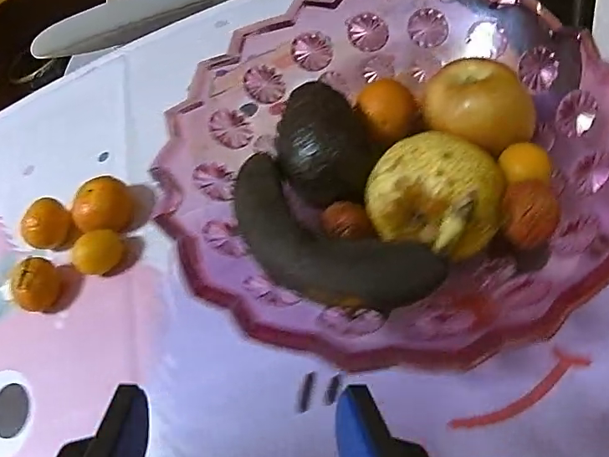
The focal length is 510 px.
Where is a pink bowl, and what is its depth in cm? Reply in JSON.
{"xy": [353, 37], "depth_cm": 32.8}
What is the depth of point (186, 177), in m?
0.291
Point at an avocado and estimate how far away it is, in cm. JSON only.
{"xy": [324, 150], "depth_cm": 27.4}
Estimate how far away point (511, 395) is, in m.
0.228
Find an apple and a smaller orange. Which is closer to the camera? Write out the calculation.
Apple: at (478, 101), depth ≈ 24.1 cm
Smaller orange: at (97, 252), depth ≈ 33.8 cm
Compare the depths: 24.1 < 33.8
Closer: apple
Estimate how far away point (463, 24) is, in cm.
29.6
